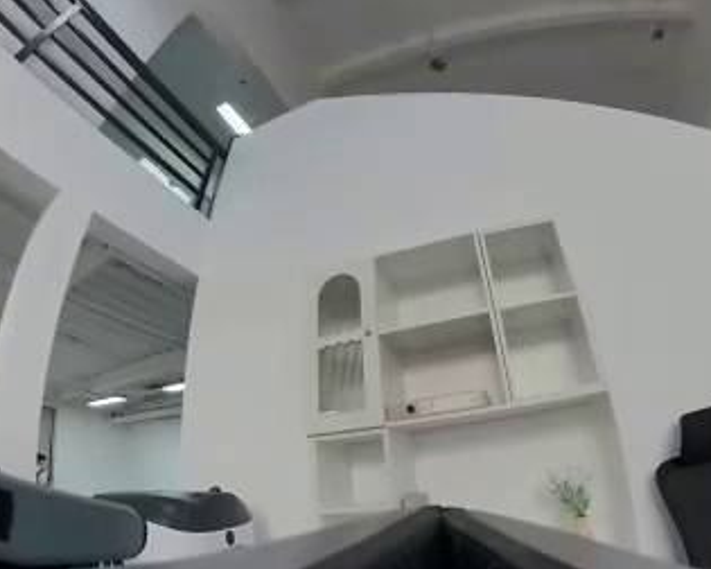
Report the depth difference of the spot at (524,211) with respect to the spot at (563,405). Tell me briefly. My estimate is 493 mm.
How far is the spot at (642,427) from the spot at (563,405)? Tell me briefly. I get 314 mm.
The spot at (642,427) is it farther from camera than the spot at (515,41)? True or false? false
Which has the lower depth value, the spot at (572,527) or the spot at (707,561)? Tell me briefly. That would be the spot at (707,561).
What's the distance from my viewpoint to the spot at (448,102)? Tell me briefly. Around 2094 mm.
What's the 3D distance the spot at (524,211) to the spot at (707,561)? Tell me briefly. It's about 1558 mm.
